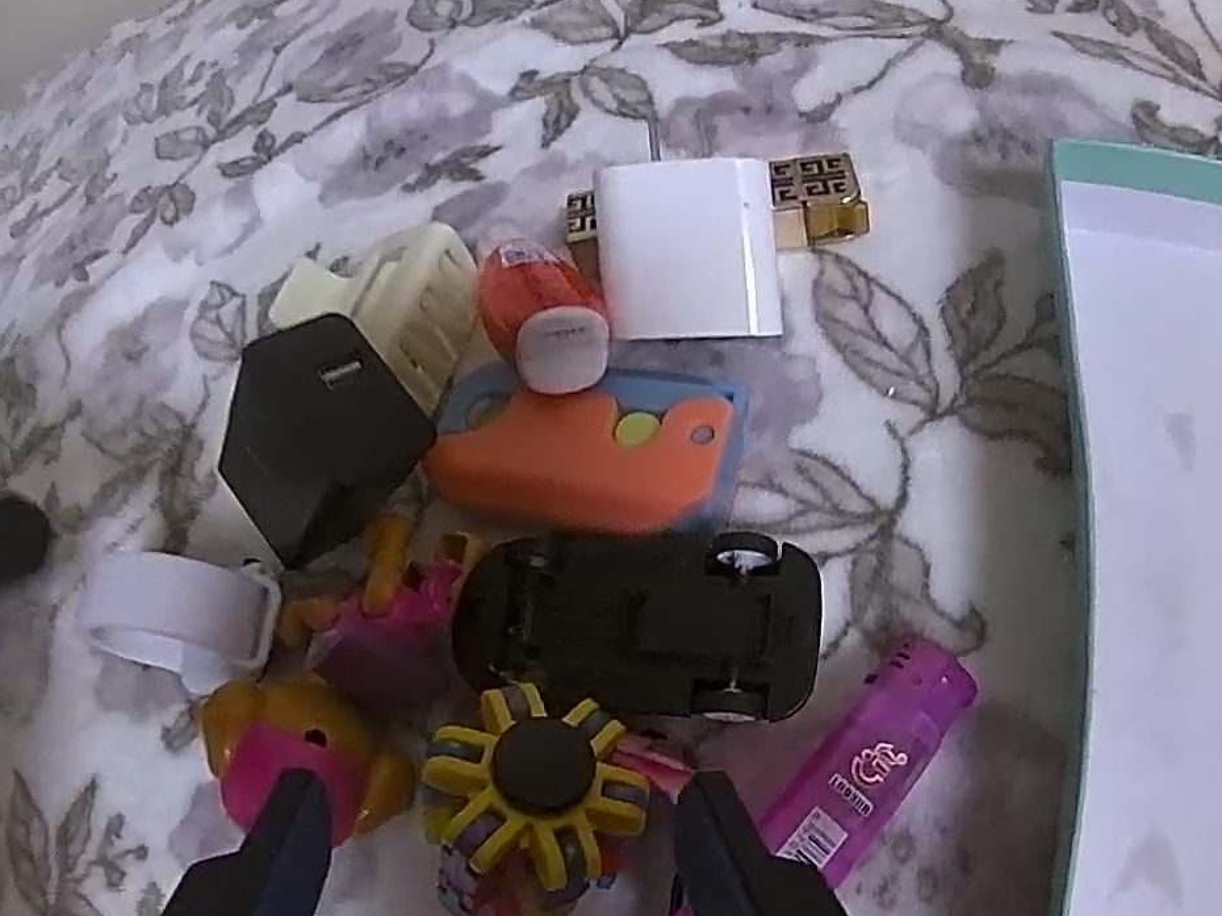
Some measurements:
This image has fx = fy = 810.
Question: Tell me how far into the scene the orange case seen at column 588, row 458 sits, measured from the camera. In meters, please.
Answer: 0.172m

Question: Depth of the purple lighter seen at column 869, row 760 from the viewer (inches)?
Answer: 5.2in

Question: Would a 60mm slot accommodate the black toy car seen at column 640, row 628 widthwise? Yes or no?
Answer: Yes

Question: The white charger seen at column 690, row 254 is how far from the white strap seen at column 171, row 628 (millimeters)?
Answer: 143mm

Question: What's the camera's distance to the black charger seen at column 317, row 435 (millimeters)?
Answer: 168mm

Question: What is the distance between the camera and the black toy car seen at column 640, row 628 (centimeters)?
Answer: 15.1cm

